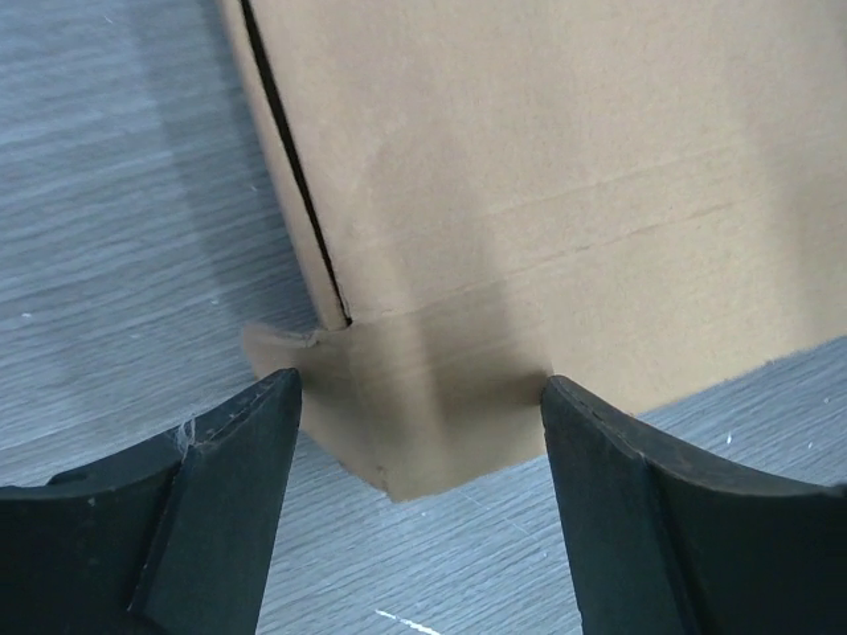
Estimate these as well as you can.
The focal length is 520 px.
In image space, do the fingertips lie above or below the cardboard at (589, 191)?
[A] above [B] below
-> B
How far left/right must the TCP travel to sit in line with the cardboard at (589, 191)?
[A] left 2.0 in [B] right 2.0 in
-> B
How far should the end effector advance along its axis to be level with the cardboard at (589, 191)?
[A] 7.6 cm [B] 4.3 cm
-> B
